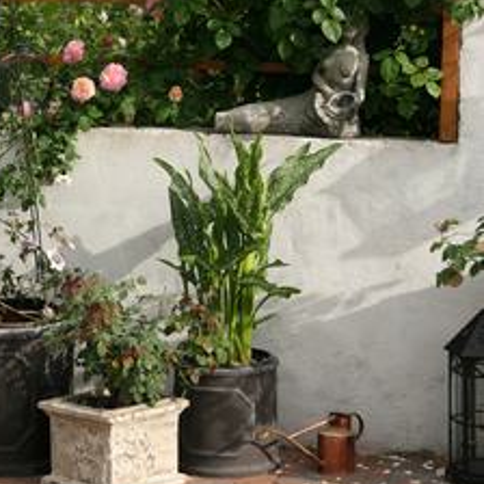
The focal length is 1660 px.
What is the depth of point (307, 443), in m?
5.742
